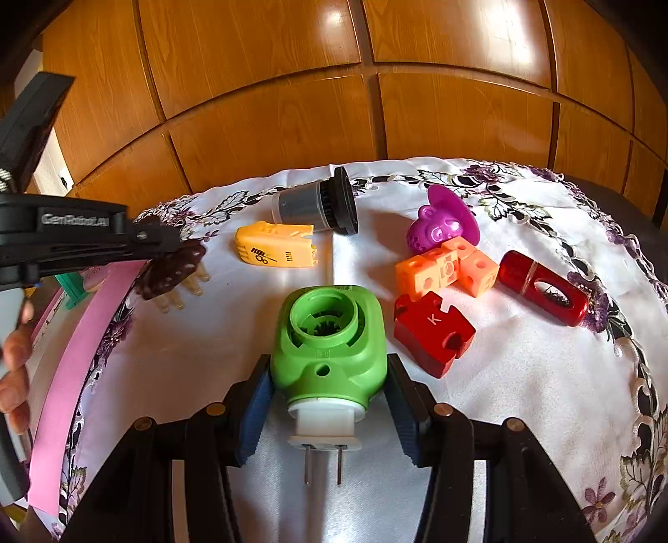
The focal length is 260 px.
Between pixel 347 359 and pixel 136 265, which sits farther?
pixel 136 265

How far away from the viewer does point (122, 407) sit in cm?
11.4

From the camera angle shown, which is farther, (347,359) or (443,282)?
(443,282)

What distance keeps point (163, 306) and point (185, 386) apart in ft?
0.264

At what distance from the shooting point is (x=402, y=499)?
0.075 metres

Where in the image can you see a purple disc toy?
[442, 223]

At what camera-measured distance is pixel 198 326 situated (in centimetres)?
15.9

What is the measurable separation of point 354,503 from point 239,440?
0.182ft

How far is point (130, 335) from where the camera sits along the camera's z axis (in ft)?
0.528

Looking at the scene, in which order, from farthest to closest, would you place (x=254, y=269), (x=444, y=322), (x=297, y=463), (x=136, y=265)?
(x=136, y=265), (x=254, y=269), (x=444, y=322), (x=297, y=463)

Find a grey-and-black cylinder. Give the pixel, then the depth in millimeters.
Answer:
(317, 203), 189 millimeters

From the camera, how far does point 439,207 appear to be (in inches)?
6.54

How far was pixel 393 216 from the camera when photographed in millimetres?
227

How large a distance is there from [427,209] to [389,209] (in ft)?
0.247

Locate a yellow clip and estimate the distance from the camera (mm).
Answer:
(275, 248), 182 mm

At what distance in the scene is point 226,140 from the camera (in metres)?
0.379

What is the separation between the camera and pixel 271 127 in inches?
14.43

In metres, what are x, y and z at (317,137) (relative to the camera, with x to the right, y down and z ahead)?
(-0.019, -0.262, 0.381)

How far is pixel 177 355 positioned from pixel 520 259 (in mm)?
233

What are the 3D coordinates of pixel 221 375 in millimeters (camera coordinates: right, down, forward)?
(-60, 47, 129)

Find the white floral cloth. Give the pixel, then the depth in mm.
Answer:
(521,376), 102 mm
